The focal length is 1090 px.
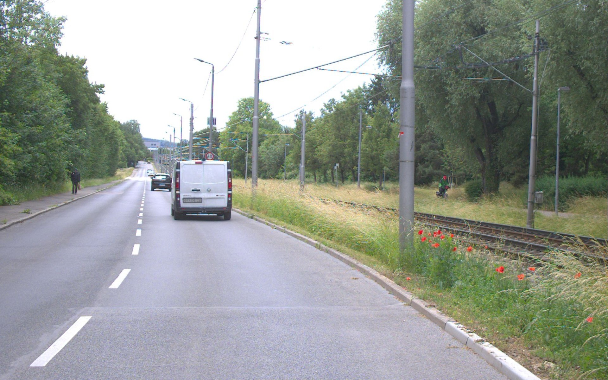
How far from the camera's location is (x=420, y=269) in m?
16.3

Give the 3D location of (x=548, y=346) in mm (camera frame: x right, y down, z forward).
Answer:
(2081, 1349, 9166)

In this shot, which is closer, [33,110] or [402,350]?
[402,350]

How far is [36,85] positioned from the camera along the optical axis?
2338 inches

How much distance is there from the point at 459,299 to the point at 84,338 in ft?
14.6

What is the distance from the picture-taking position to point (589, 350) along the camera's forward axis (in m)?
8.63

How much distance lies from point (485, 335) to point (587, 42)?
4330cm

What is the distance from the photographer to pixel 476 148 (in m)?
77.9

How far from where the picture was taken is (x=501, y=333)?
31.8 ft

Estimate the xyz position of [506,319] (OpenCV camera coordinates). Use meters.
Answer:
(1.95, 1.27, 10.38)

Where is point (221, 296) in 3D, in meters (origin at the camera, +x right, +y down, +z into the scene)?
(-1.02, 1.39, 13.72)

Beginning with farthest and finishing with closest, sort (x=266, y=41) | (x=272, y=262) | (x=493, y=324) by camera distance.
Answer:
1. (x=266, y=41)
2. (x=272, y=262)
3. (x=493, y=324)

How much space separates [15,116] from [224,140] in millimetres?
26402

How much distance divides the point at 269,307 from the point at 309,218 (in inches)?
658

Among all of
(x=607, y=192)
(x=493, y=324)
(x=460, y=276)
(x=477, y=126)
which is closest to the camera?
(x=493, y=324)

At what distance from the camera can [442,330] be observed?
1063 cm

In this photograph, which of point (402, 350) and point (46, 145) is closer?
point (402, 350)

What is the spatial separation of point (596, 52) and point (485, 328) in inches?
1637

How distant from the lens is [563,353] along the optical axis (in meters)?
8.86

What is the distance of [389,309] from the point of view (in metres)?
12.3

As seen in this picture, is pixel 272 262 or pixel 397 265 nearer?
pixel 397 265

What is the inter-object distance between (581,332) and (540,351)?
1.28 ft

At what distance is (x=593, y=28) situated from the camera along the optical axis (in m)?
51.0
